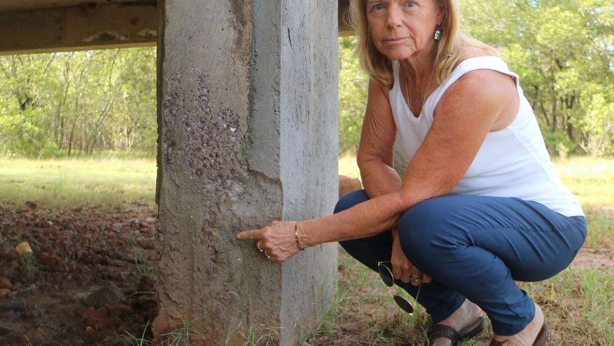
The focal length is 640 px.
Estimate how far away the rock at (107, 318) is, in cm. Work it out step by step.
Endpoints: (82, 317), (132, 312)
Actual size ≈ 22.9 cm
Apparent size = √((132 − 82)² + (317 − 312)²) = 50 px
Depth = focal length × actual size / apparent size = 640 × 22.9 / 50 = 293.1 cm
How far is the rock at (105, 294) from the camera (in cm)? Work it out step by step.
Endpoints: (85, 303), (123, 294)
Actual size ≈ 19.5 cm
Apparent size = √((123 − 85)² + (303 − 294)²) = 39 px
Depth = focal length × actual size / apparent size = 640 × 19.5 / 39 = 320.0 cm
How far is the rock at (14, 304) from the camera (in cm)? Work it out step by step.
Endpoints: (3, 306), (26, 304)
Actual size ≈ 11.2 cm
Apparent size = √((26 − 3)² + (306 − 304)²) = 23 px
Depth = focal length × actual size / apparent size = 640 × 11.2 / 23 = 311.7 cm
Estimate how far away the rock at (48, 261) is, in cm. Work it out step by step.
Endpoints: (36, 258), (64, 264)
Actual size ≈ 17.6 cm
Apparent size = √((64 − 36)² + (264 − 258)²) = 29 px
Depth = focal length × actual size / apparent size = 640 × 17.6 / 29 = 388.4 cm
